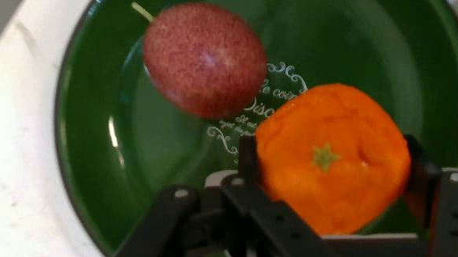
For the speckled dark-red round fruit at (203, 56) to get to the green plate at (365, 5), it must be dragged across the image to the right.
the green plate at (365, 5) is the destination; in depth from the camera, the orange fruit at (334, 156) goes farther
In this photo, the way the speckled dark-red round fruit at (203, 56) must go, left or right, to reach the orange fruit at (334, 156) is right.
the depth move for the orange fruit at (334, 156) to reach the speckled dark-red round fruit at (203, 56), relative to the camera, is farther
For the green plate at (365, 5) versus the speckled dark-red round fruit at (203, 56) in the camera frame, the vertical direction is up.
